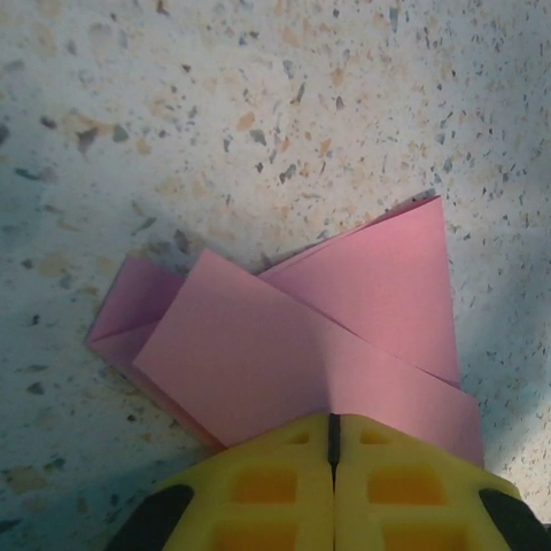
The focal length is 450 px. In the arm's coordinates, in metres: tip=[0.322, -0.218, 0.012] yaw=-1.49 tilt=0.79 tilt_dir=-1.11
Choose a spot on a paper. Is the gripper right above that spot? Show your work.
Paper: pixel (342, 330)
Going straight down, the gripper lands at: (323, 432)
Error right in the image ≈ 0.003 m
Error up in the image ≈ 0.023 m
Image right, in the arm's axes = (cos(yaw), sin(yaw)) = (cos(-1.49), sin(-1.49)) = (0.081, -0.997)
Image up, in the arm's axes = (-sin(yaw), cos(yaw)) = (0.997, 0.081)
Move = error right × image right + error up × image up = 0.003 × (0.081, -0.997) + 0.023 × (0.997, 0.081) = (0.023, -0.001) m
Target = tip + move = (0.322, -0.218) + (0.023, -0.001) = (0.345, -0.219) m
Length of the move = √(0.023² + (-0.001)²) = 0.023 m
Lined up (within 0.02 m)? 0.023 ≥ 0.02, so no
